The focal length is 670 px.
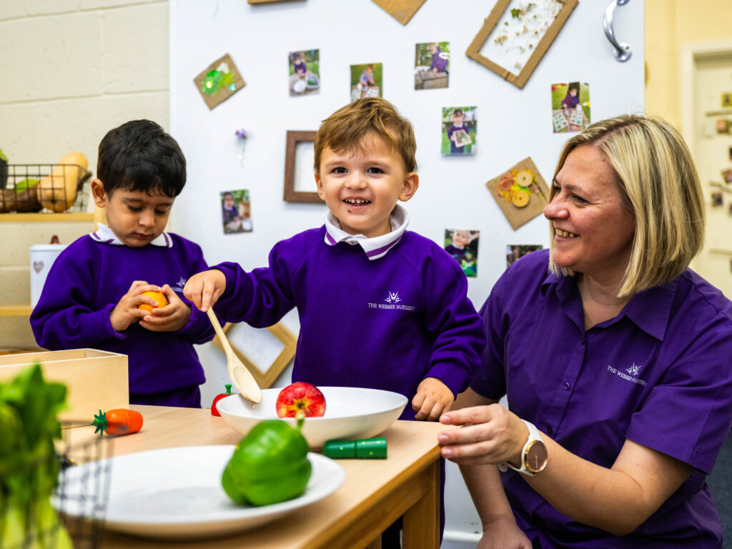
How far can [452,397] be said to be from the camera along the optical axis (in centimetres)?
111

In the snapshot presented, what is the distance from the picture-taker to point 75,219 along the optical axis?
74.1 inches

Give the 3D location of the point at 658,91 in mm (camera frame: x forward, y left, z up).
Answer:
(4293, -1879, 1175)

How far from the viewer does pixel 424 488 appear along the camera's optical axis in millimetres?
894

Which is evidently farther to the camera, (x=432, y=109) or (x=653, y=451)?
(x=432, y=109)

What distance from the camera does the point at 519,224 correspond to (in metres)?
1.76

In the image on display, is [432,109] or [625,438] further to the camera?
[432,109]

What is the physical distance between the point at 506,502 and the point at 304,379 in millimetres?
445

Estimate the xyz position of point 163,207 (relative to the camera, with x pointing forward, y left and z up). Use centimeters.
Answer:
(153, 46, 15)

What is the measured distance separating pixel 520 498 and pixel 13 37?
7.34ft

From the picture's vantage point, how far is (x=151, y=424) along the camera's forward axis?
3.18 ft

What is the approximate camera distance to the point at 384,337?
1.25 meters

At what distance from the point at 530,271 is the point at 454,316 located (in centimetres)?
20

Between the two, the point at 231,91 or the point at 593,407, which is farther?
the point at 231,91

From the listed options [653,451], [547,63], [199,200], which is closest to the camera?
[653,451]

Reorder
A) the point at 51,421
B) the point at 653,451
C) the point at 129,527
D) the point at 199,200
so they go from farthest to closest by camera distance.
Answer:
the point at 199,200 → the point at 653,451 → the point at 129,527 → the point at 51,421

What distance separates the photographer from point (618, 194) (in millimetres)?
1138

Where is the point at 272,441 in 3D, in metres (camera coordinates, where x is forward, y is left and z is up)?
(0.56, 0.08, -0.14)

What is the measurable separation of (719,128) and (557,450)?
400cm

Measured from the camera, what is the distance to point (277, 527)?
567 mm

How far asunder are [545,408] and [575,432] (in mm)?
73

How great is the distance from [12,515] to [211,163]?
1.72m

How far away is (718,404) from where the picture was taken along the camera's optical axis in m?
1.01
